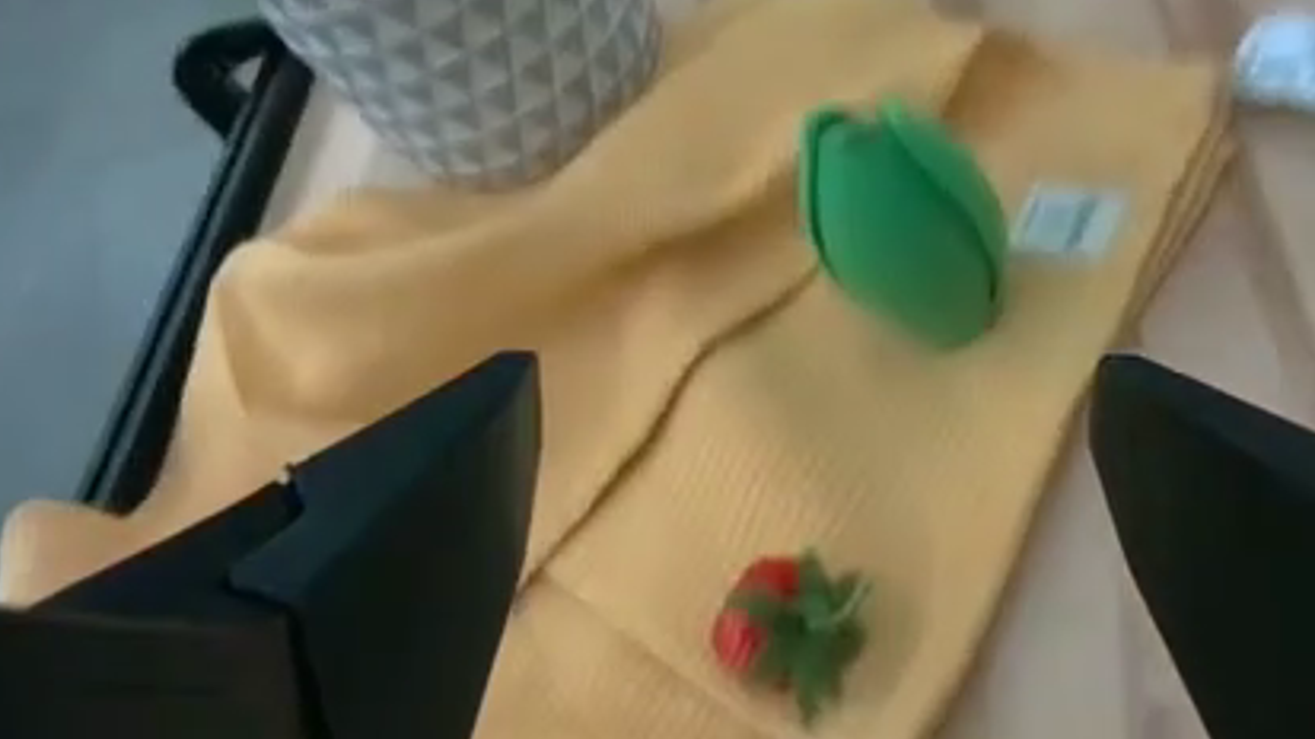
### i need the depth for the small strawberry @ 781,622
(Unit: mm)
About 253 mm

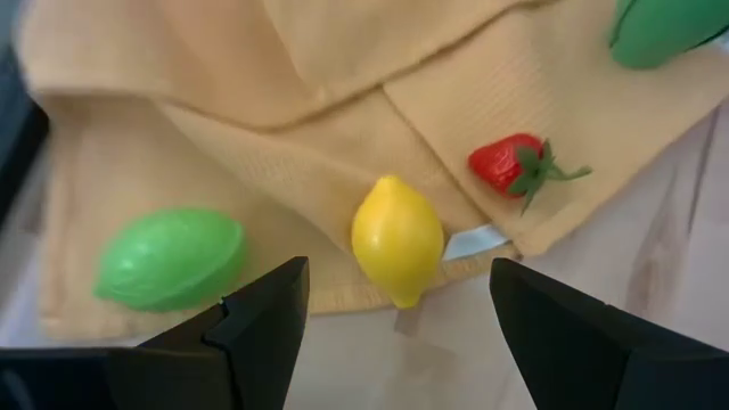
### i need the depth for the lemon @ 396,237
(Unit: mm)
About 166 mm

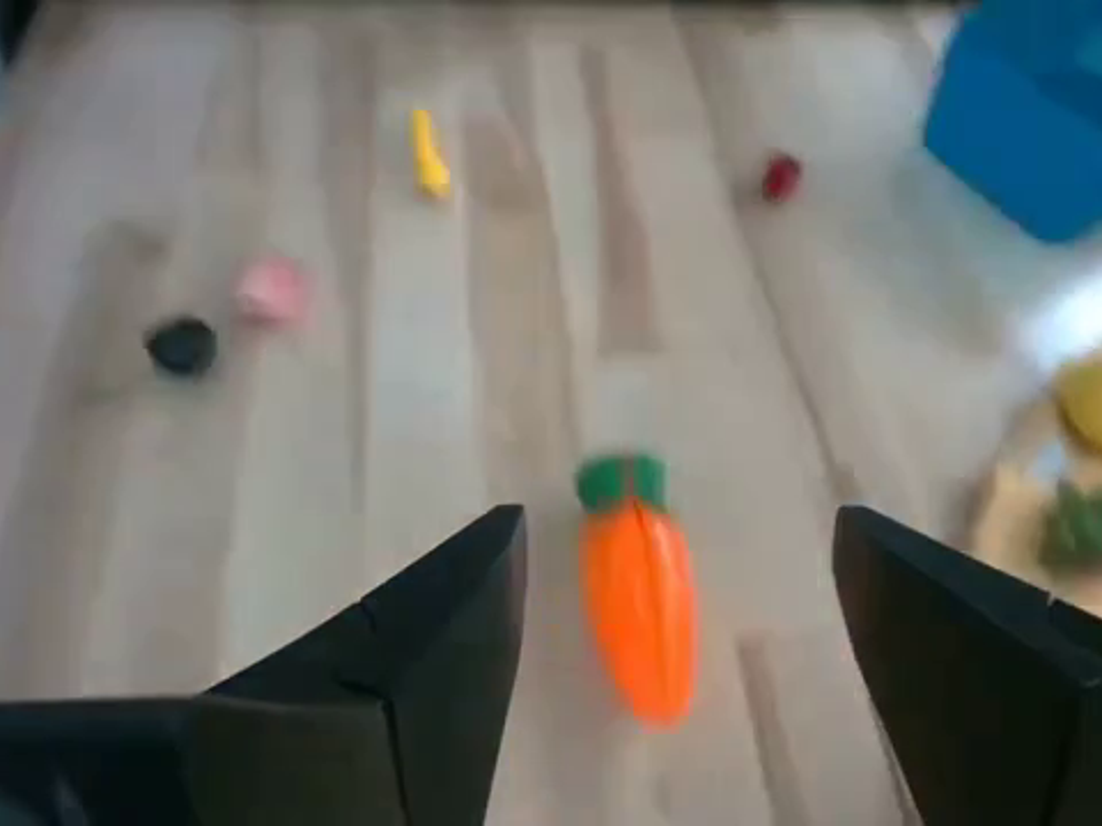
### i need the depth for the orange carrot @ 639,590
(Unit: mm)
About 241 mm

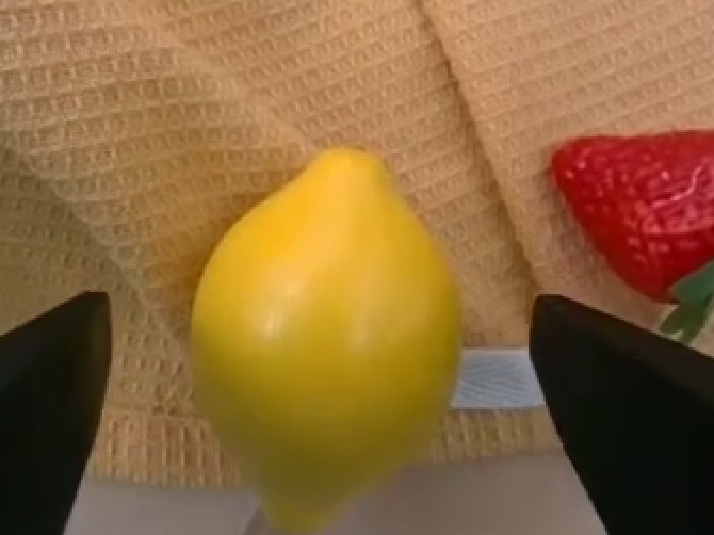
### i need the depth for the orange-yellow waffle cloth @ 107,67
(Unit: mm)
About 108 mm

